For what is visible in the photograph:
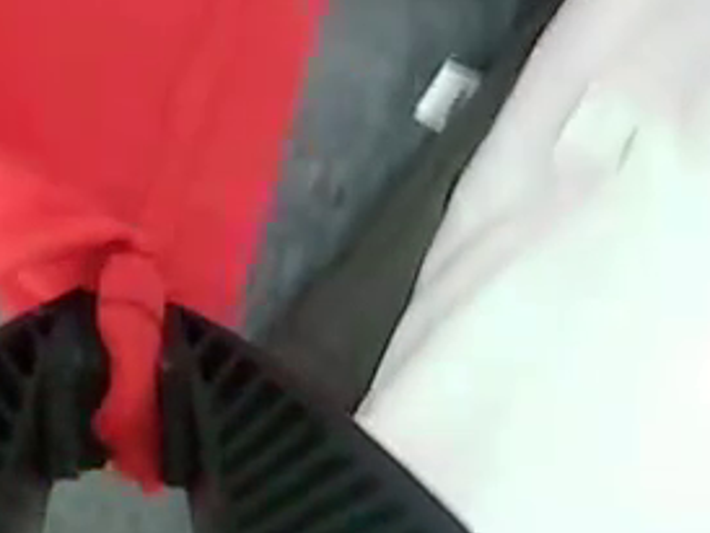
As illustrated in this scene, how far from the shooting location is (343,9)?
254mm

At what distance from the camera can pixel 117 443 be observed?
0.128 meters

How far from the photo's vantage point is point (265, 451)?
0.110 m

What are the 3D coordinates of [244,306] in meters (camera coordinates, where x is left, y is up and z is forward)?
(0.025, -0.009, 0.272)

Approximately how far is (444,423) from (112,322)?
0.122 metres

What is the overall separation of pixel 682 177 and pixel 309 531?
0.151 metres

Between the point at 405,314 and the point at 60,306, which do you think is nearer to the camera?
the point at 60,306

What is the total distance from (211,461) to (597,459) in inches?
5.99

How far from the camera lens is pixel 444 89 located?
255 millimetres

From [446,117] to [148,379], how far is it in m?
0.140

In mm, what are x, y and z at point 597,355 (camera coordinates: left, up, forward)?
(-46, -17, 238)

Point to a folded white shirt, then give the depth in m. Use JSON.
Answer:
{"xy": [706, 348], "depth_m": 0.242}

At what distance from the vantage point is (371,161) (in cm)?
26.6

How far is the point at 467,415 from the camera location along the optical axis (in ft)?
0.788

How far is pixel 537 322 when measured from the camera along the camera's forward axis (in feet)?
0.770

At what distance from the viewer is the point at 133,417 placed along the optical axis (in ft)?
0.421

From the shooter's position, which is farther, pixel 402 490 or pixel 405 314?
pixel 405 314
